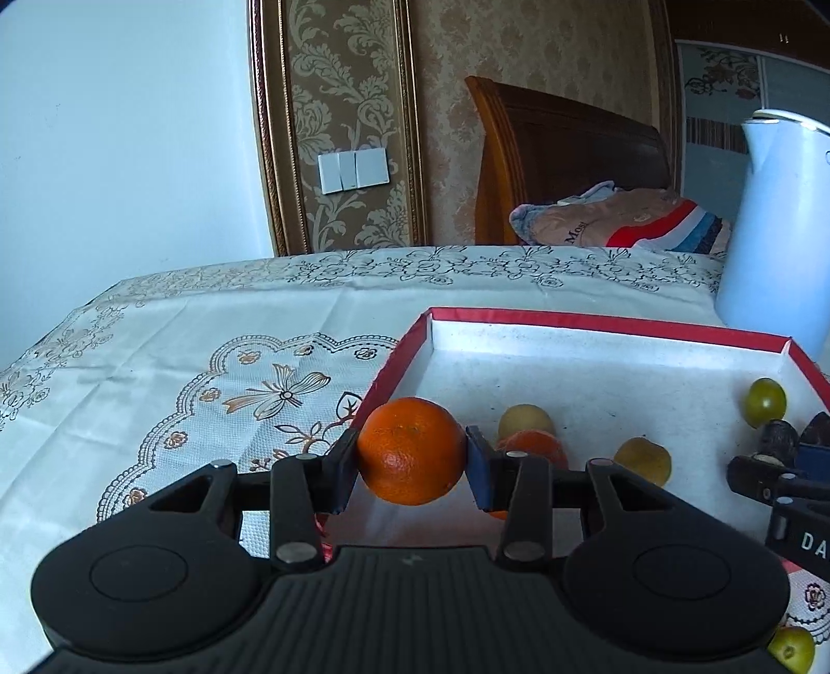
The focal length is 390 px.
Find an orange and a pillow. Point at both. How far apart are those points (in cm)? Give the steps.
Orange: at (410, 443), depth ≈ 12.9 cm
Pillow: at (618, 219), depth ≈ 101.9 cm
Offset across the image ≈ 75.7 cm
Depth offset = 101.9 - 12.9 = 89.0 cm
Straight-line distance = sqrt(offset across the image^2 + depth offset^2) = sqrt(75.7^2 + 89.0^2) = 116.8 cm
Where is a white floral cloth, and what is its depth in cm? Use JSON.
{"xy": [252, 363], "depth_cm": 30.5}
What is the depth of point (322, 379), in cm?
27.9
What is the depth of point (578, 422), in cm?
21.6
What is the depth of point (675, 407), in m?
0.211
